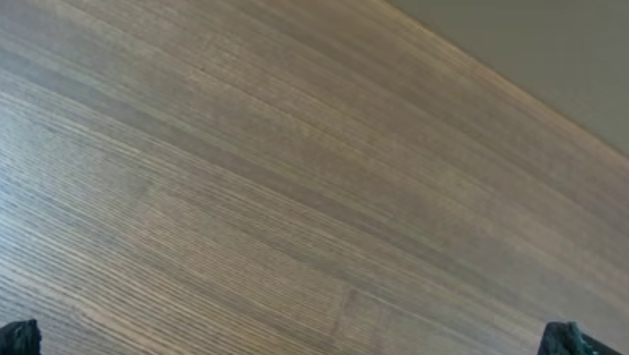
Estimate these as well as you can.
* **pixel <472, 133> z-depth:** 49.3 centimeters
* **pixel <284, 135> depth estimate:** 40.8 centimeters
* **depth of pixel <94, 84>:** 35.9 centimeters
